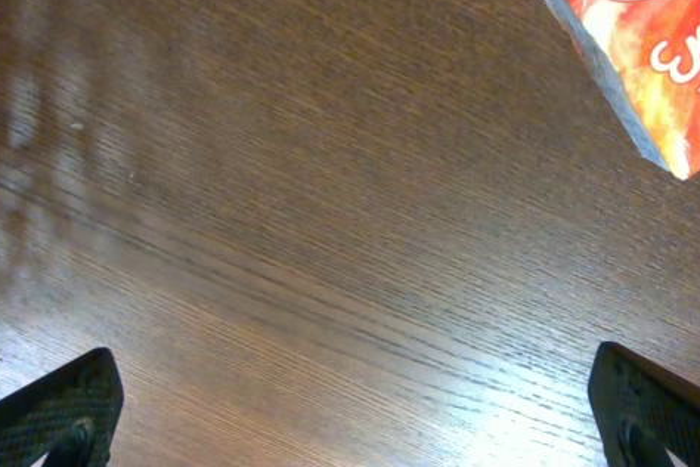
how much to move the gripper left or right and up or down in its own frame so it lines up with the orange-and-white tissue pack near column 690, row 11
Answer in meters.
Right: 0.08 meters and up: 0.06 meters

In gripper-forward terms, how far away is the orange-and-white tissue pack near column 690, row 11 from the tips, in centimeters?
5 centimeters

